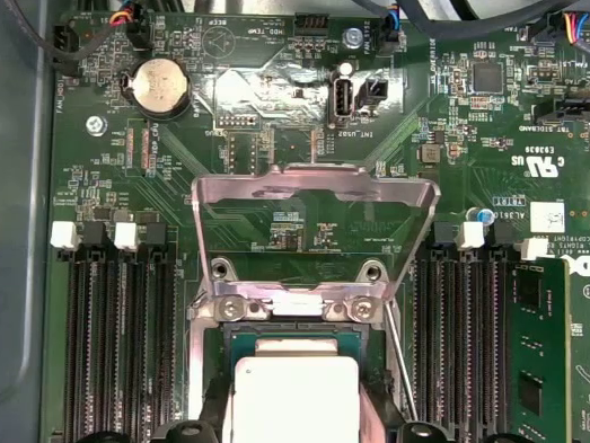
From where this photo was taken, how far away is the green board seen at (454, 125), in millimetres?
About 171 mm.
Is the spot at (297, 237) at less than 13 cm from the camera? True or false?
False.
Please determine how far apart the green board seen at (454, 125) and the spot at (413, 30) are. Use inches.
About 1.6 in.
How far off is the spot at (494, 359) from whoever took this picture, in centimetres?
About 16.5 cm.
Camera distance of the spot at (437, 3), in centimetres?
About 18.6 cm.
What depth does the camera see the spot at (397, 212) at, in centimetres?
About 16.8 cm.
